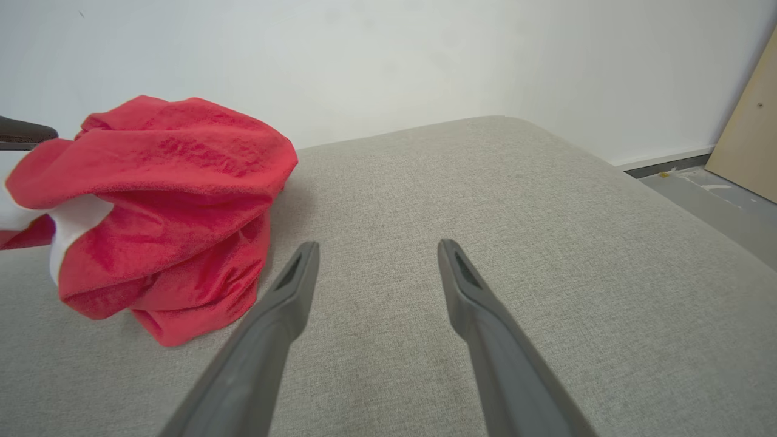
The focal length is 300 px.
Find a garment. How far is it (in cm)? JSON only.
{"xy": [163, 199], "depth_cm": 18.3}
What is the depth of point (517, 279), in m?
0.217
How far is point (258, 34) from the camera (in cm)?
52.7
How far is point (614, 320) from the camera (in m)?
0.187
